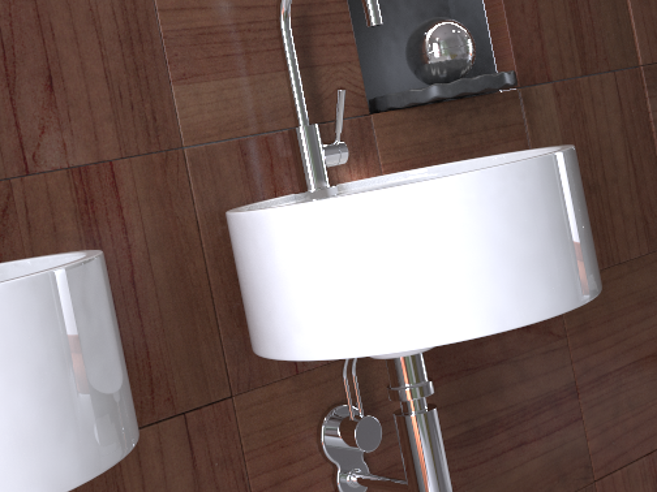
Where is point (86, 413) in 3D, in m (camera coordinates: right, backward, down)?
(-0.19, -0.91, 0.13)

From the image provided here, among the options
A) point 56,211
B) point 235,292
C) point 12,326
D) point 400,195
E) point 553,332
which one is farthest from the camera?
point 553,332

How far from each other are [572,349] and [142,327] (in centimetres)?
78

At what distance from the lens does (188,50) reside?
4.73 ft

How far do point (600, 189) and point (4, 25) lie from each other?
1.05 metres

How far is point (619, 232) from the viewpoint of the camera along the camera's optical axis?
76.9 inches

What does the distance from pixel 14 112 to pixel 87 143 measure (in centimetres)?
10

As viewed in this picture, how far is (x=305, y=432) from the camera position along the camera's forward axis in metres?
1.53

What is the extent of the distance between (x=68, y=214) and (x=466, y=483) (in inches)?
28.6

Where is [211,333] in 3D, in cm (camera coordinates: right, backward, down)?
(-15, -144, 11)

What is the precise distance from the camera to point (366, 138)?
5.31 ft

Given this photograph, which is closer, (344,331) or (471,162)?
(344,331)

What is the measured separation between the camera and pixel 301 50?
155 cm

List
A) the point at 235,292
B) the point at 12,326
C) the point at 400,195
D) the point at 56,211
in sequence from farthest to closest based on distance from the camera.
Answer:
the point at 235,292 → the point at 56,211 → the point at 400,195 → the point at 12,326

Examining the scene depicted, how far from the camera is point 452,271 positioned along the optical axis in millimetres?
1174

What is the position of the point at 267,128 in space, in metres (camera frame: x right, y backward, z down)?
(-0.08, -1.51, -0.16)

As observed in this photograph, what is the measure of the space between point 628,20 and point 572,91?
0.69 feet

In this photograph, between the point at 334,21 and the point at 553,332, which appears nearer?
the point at 334,21

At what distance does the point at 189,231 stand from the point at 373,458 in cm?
42

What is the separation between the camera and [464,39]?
167 cm

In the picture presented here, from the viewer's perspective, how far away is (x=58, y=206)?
1321 mm

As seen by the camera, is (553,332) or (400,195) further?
(553,332)

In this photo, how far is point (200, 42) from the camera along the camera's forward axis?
1.45 metres
